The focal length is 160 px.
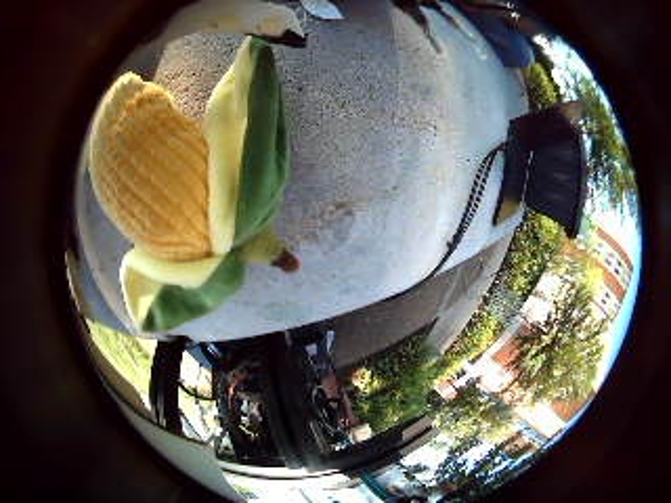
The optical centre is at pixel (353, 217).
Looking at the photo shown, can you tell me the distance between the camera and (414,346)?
5.543 feet

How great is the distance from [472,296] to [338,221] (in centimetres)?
360.3

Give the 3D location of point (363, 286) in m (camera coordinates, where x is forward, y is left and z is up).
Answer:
(0.170, -0.015, -0.060)

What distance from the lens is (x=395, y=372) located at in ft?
4.770

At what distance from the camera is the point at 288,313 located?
0.141 meters

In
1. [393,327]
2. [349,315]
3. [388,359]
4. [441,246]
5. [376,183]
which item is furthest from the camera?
[388,359]

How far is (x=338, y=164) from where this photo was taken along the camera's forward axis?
0.106 metres

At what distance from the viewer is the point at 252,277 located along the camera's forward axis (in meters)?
0.110

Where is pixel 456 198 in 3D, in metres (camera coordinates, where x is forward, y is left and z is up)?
(0.181, -0.139, 0.045)

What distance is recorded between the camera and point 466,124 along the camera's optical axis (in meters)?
0.143

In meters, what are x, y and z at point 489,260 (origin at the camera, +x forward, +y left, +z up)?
(2.128, -2.408, -0.494)

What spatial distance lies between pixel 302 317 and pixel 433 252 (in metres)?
0.186

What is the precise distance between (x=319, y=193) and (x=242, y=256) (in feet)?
0.216

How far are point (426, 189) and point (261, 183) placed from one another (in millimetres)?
153

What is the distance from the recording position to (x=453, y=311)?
7.125ft

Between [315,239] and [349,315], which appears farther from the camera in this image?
[349,315]

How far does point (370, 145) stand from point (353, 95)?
3.9 centimetres

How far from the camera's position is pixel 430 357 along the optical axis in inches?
60.04

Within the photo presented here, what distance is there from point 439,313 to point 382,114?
7.858ft

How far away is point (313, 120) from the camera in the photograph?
8.6 cm

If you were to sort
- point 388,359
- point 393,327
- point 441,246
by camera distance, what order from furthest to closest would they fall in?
1. point 388,359
2. point 393,327
3. point 441,246

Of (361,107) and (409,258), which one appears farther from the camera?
(409,258)

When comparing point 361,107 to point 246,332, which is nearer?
point 361,107
